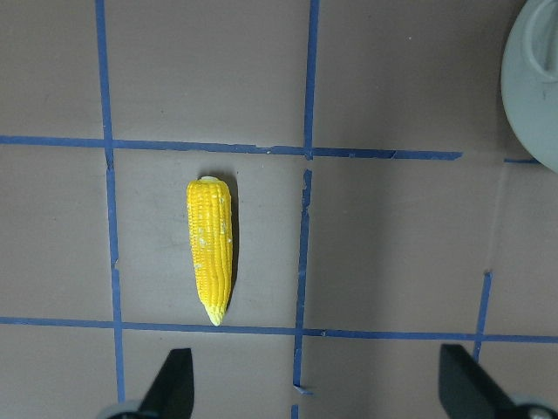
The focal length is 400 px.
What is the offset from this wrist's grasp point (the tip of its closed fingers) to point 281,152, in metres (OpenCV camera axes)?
(-0.014, -0.126, 0.325)

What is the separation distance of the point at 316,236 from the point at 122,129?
0.879ft

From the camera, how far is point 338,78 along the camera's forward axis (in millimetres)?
466

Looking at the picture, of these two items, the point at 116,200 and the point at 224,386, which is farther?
the point at 224,386

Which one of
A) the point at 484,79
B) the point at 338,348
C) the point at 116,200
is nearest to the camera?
the point at 484,79

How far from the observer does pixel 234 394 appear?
1.851 feet

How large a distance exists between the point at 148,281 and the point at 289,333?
0.651 ft

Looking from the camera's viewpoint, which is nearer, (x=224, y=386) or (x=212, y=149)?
(x=212, y=149)

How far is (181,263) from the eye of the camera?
1.706 feet

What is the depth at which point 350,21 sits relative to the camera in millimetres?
452

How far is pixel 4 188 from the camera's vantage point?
0.498 meters

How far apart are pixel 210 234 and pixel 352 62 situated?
0.845 feet

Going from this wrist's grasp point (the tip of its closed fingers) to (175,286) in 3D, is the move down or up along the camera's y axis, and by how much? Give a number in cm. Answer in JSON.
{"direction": "down", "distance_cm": 4.3}

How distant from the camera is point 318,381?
0.558m

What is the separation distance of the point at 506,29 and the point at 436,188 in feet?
0.636

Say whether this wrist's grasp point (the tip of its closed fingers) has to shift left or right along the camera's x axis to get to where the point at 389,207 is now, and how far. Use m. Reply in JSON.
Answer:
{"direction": "right", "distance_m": 0.120}

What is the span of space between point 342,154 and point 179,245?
235 millimetres

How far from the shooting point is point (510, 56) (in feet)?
1.418

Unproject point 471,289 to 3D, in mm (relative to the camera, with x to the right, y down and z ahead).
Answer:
(245, 105, 524)

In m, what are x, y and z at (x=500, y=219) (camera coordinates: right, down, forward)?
(0.272, 0.013, 0.503)

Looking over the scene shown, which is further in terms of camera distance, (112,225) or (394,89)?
(112,225)

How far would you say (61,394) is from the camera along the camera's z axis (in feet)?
1.858

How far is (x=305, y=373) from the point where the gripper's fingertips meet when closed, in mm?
429

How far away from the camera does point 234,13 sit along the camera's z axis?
17.74 inches

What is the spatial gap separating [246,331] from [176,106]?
0.302 metres

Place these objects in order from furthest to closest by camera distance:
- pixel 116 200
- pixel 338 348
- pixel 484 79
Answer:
1. pixel 338 348
2. pixel 116 200
3. pixel 484 79

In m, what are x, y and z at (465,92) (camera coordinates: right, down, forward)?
(0.212, -0.135, 0.468)
